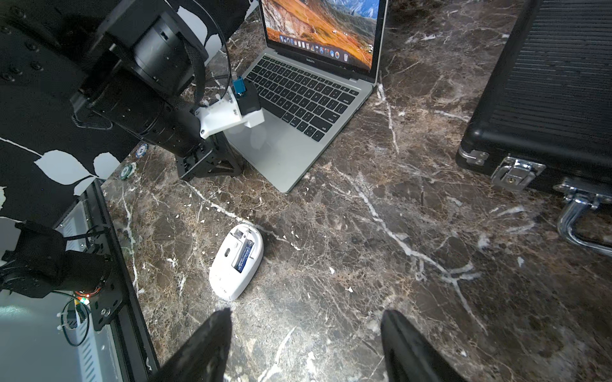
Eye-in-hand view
Question: how wide would u say the white wireless mouse near x=236, y=261 is
Answer: 5.9 cm

Question: What distance is the white wireless mouse near x=236, y=261 from the camera at?
Answer: 28.7 cm

